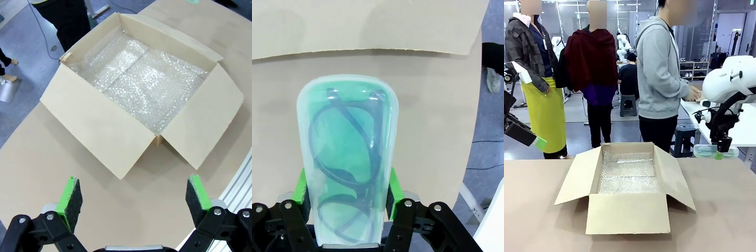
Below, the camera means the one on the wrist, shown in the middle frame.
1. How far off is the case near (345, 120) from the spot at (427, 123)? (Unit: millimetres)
220
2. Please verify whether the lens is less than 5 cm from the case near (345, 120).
No
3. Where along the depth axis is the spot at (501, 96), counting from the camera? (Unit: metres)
1.304
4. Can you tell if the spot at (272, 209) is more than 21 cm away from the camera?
No
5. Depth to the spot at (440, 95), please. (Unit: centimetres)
28.8
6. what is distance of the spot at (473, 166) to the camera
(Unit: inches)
59.0
